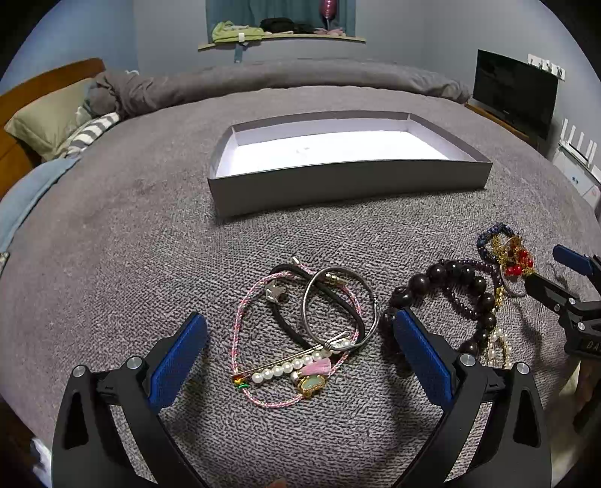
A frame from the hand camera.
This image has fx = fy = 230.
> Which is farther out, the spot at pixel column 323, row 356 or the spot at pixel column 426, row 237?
The spot at pixel column 426, row 237.
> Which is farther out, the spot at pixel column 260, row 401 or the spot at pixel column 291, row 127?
The spot at pixel column 291, row 127.
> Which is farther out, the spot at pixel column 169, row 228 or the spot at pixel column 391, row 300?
The spot at pixel column 169, row 228.
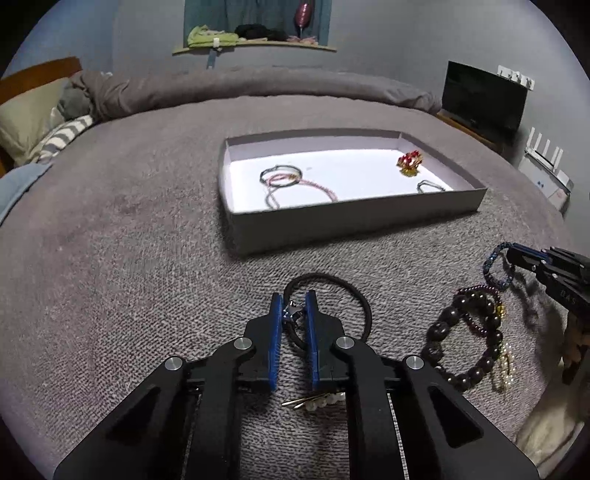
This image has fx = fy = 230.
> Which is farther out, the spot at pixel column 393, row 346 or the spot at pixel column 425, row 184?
The spot at pixel column 425, row 184.
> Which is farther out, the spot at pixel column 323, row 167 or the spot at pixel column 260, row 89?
The spot at pixel column 260, row 89.
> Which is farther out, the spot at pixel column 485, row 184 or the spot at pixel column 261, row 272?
The spot at pixel column 485, row 184.
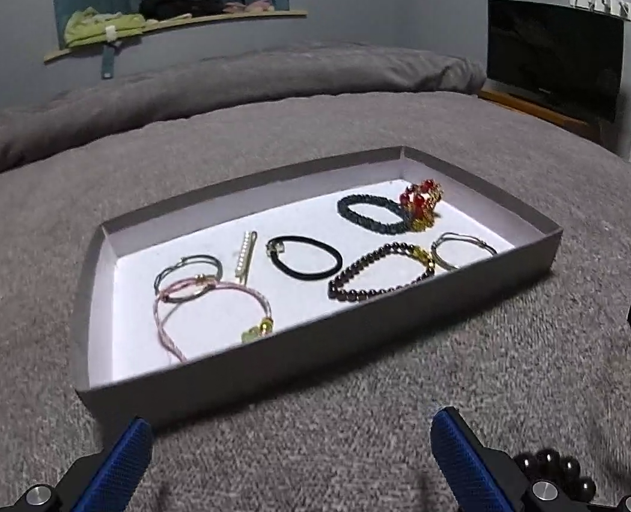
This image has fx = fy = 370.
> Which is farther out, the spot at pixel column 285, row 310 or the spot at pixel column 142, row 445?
The spot at pixel column 285, row 310.
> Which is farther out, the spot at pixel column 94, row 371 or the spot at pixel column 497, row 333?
The spot at pixel column 497, row 333.
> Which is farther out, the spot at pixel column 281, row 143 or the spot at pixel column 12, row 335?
The spot at pixel column 281, row 143.
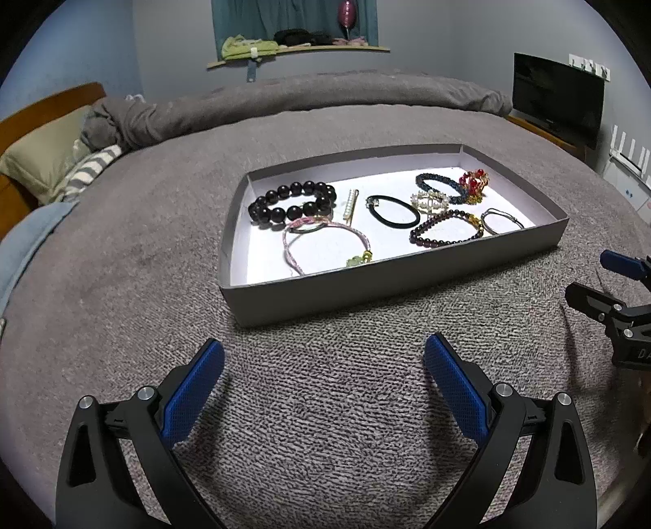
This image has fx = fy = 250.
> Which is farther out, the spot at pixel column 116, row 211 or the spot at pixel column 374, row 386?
The spot at pixel column 116, row 211.
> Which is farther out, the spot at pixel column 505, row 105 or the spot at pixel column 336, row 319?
The spot at pixel column 505, row 105.
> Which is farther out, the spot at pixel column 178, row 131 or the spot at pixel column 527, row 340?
The spot at pixel column 178, row 131.
